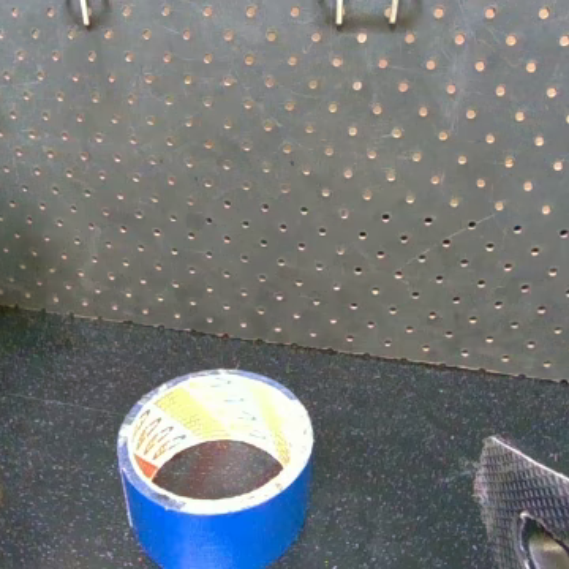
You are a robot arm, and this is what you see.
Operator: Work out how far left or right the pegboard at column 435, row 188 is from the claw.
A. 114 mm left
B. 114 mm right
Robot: B
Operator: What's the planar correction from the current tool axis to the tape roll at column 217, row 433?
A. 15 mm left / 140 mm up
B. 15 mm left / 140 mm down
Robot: B
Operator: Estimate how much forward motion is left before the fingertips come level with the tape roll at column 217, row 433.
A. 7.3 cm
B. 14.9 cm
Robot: B
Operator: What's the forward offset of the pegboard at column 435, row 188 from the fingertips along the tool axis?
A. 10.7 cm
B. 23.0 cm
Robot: B
